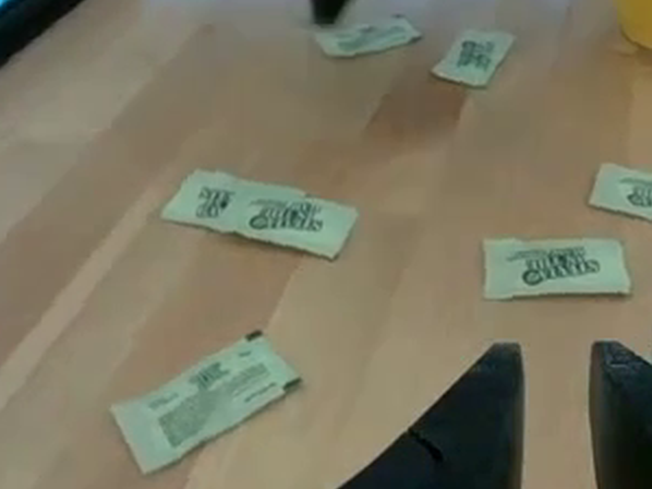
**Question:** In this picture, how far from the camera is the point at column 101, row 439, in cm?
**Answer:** It's about 27.4 centimetres away.

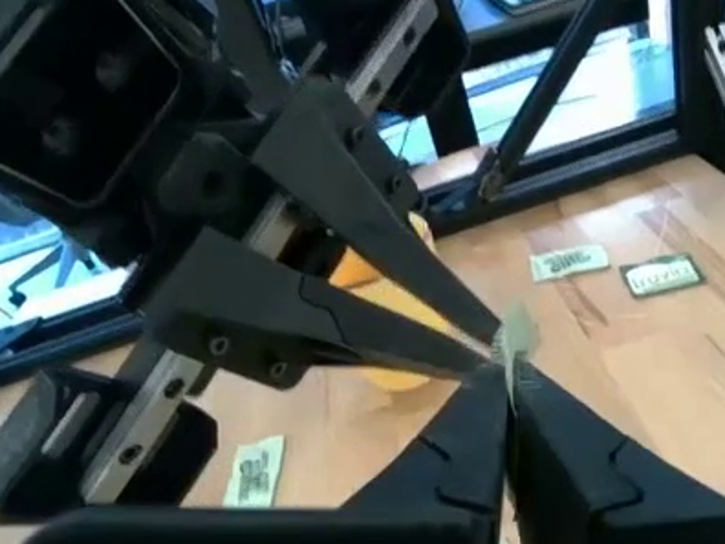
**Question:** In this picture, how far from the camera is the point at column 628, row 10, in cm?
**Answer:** It's about 85.8 centimetres away.

